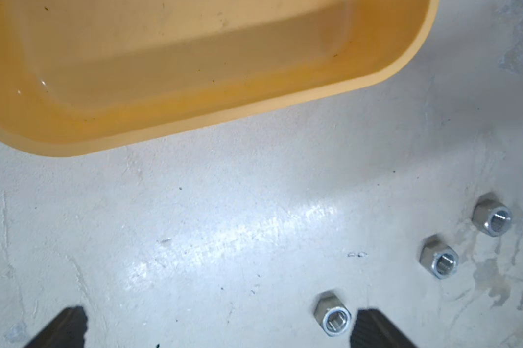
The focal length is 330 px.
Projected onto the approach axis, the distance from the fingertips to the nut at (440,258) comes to 0.136 m.
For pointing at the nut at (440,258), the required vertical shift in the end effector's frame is down.
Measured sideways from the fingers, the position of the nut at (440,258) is 0.174 m to the right.
